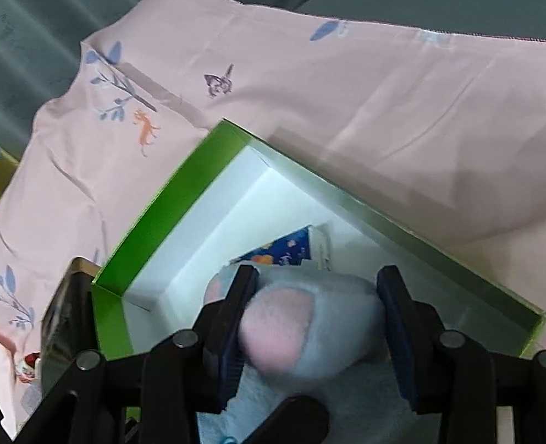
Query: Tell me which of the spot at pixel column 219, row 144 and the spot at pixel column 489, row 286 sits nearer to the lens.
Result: the spot at pixel column 489, row 286
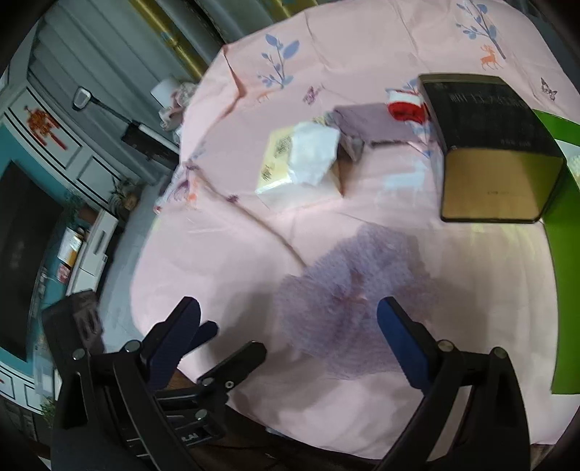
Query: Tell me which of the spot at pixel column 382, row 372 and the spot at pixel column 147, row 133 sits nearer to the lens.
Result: the spot at pixel column 382, row 372
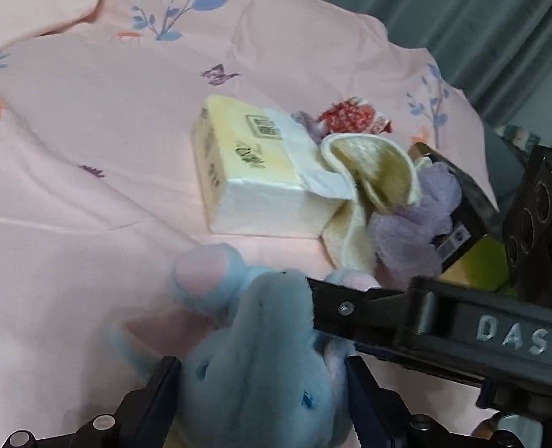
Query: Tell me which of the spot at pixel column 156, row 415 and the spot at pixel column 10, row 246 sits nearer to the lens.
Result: the spot at pixel column 156, row 415
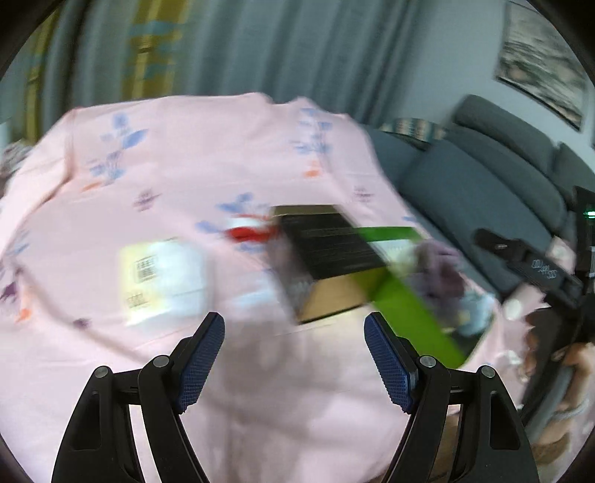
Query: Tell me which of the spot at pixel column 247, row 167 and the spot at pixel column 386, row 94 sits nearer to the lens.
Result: the spot at pixel column 247, row 167
